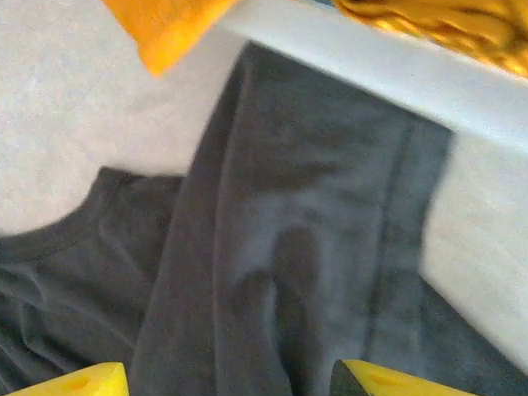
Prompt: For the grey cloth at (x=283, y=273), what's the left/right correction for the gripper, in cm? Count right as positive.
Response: 3.1

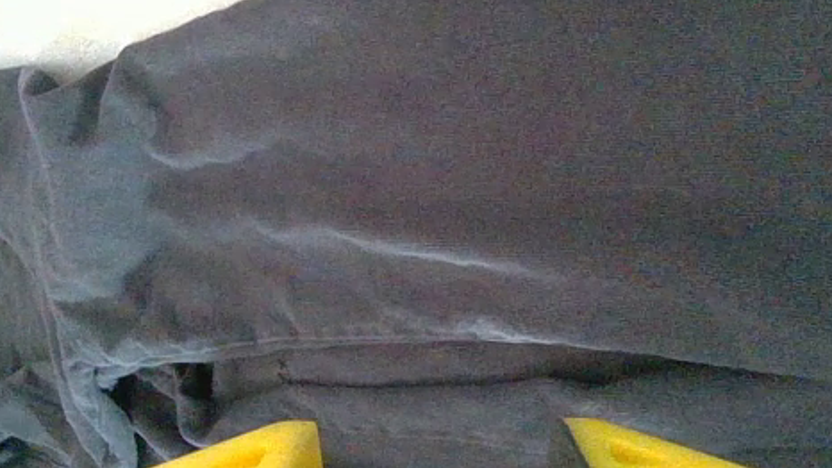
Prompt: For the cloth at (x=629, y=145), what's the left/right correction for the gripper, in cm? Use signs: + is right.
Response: 5.1

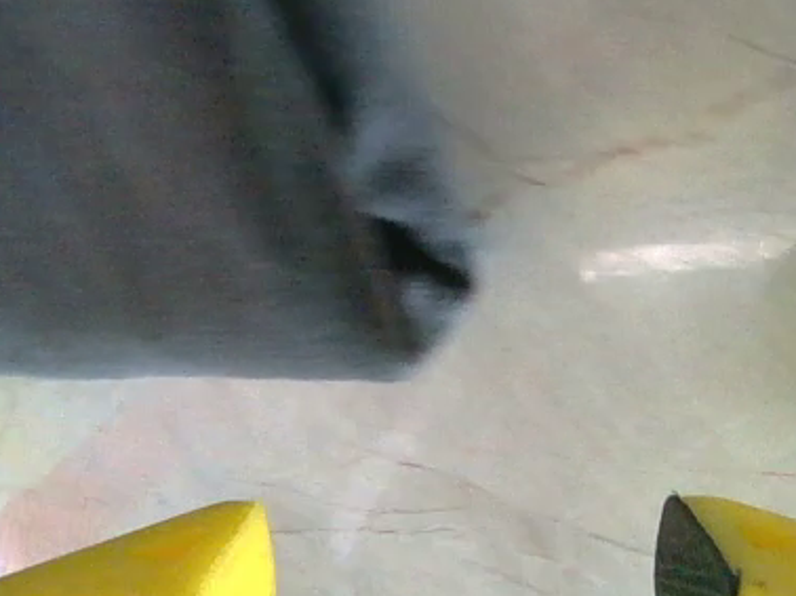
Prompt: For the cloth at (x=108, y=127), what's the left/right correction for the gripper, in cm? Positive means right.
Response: -5.1

